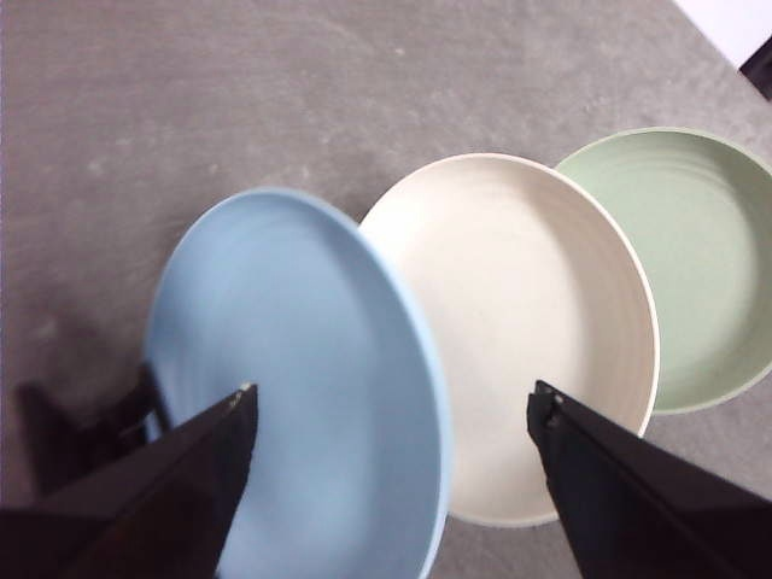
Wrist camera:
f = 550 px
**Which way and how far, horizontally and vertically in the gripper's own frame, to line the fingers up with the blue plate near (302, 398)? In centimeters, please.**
Left 4.0 cm, down 5.6 cm

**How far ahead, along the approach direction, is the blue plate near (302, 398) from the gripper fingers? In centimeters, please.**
Around 9.2 cm

